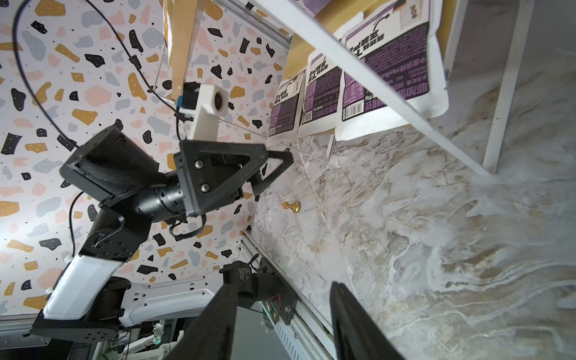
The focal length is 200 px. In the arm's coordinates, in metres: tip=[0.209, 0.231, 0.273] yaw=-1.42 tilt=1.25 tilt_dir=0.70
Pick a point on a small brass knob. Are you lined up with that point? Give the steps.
Small brass knob: pixel (295, 206)
Going straight down, the gripper lands at: (488, 295)
Gap right in the picture ~ -0.321 m
Gap up in the picture ~ 0.188 m
Picture right, in the arm's axes = (cos(yaw), sin(yaw)) = (cos(-1.42), sin(-1.42)) = (0.150, -0.989)
Picture up, in the arm's axes = (-sin(yaw), cos(yaw)) = (0.989, 0.150)
Move = gap right * picture right + gap up * picture up = -0.321 * (0.150, -0.989) + 0.188 * (0.989, 0.150) = (0.138, 0.346) m
New position = tip + move = (0.209, 0.231) + (0.138, 0.346) = (0.347, 0.577) m
Length of the move = sqrt(0.138**2 + 0.346**2) = 0.373 m
Lined up (within 0.02 m)? 0.373 >= 0.02, so no
